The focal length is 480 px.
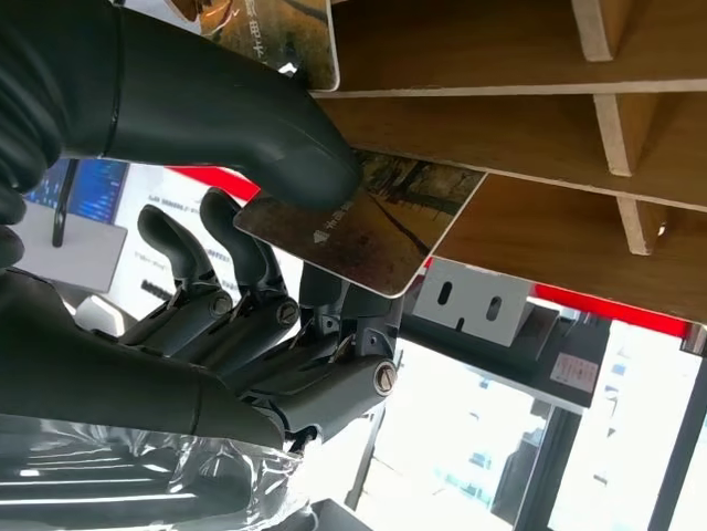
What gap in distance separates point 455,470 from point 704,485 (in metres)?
1.63

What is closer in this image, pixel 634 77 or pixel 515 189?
pixel 634 77

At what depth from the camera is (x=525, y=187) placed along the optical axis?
0.14 meters

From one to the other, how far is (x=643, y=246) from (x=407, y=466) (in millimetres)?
4298

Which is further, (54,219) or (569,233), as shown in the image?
(54,219)

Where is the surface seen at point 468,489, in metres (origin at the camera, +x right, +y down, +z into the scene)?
(0.903, 1.754, 3.697)

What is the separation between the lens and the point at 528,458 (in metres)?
3.48

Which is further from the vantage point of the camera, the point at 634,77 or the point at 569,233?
the point at 569,233

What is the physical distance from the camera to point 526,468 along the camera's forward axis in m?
3.48

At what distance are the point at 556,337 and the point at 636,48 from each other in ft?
3.25

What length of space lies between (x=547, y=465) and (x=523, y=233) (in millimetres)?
3701

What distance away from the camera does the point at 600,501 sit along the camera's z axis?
3124mm

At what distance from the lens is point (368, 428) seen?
406.9 centimetres

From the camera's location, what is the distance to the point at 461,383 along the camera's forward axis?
388.8cm

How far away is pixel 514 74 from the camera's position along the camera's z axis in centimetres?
8.7

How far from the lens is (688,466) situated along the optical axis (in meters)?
2.92

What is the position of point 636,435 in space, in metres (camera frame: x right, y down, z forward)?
(1.862, 1.116, 3.106)
